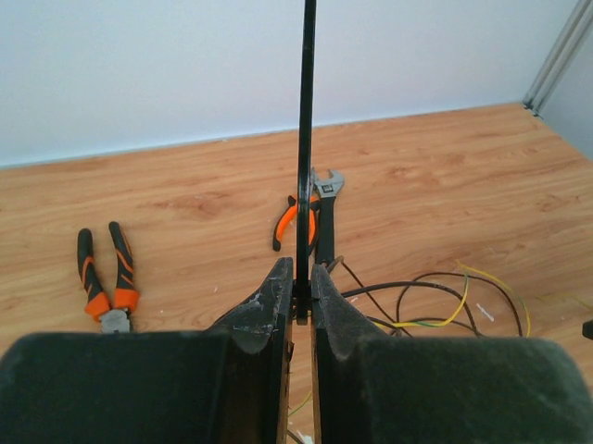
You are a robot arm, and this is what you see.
The black-handled wrench seen at (328, 189): left or right of the hand? Right
Question for the scene: gripper goes 20 cm ahead in its facing direction — is the pliers seen at (114, 316) still beyond it? (yes/no) No
How far must the jaws travel forward to reach the level of the black-handled wrench seen at (328, 189)? A rough figure will do. ~31 cm
Lateral shift needed to align the end effector with the pliers seen at (114, 316)? A rough figure will do. Left: 20 cm
